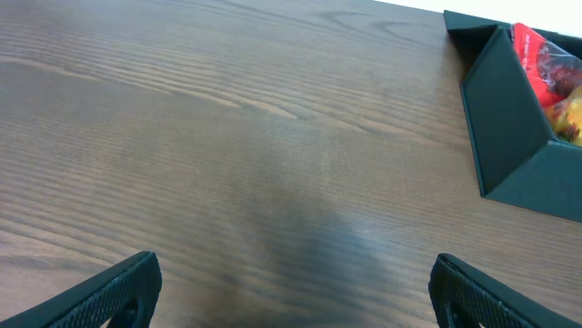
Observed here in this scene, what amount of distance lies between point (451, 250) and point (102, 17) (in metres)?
0.49

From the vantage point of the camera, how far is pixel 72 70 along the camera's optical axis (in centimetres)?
32.1

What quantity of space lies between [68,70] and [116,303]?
34.7 cm

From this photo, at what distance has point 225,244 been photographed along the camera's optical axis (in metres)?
0.22

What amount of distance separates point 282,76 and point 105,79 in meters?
0.19

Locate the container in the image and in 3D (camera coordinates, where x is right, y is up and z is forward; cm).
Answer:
[509,137], at (18.6, 2.4, 25.2)

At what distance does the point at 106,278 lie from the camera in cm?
7.3

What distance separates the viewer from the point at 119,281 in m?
0.07

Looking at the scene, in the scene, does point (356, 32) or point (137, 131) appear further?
point (356, 32)

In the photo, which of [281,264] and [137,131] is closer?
[281,264]

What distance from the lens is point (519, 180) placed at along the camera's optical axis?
24.0 cm

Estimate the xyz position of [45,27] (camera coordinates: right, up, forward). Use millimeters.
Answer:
(-310, 171, 365)

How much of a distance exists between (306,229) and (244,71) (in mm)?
212

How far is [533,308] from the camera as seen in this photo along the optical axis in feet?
0.20

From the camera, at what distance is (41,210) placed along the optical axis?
0.22 metres

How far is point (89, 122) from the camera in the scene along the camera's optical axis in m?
0.28

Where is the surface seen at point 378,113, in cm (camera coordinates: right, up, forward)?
(9.5, 5.7, 33.0)

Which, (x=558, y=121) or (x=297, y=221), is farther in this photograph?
(x=558, y=121)
